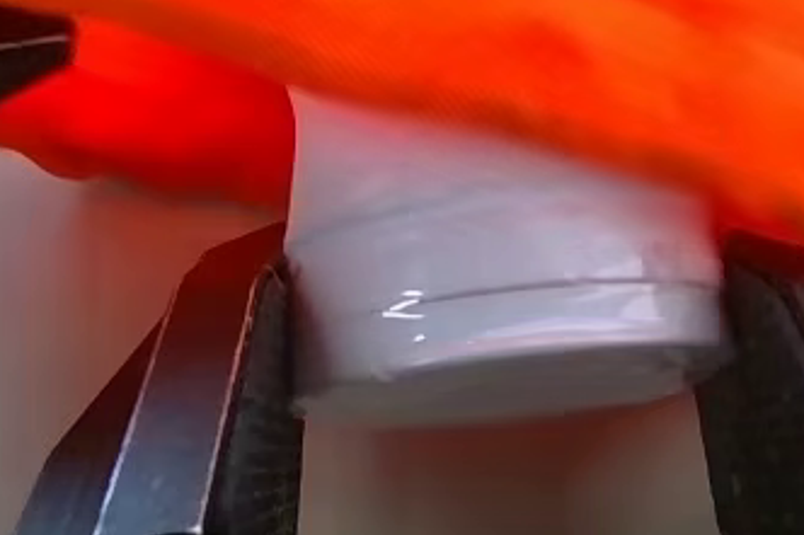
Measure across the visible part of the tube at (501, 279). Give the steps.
Actual span ≈ 3.5 cm
Edge pixels: (290, 258), (718, 302)
Span in pixels = √((718 − 290)² + (302 − 258)²) = 430 px
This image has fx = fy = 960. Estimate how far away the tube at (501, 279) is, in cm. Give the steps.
Depth = focal length × actual span ÷ span in pixels = 960 × 3.5 ÷ 430 = 7.8 cm
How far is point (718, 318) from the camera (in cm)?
7.8
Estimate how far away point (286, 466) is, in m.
0.077
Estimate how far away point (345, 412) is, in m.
0.082
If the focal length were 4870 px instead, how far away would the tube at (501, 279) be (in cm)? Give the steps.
Depth = focal length × actual span ÷ span in pixels = 4870 × 3.5 ÷ 430 = 39.6 cm
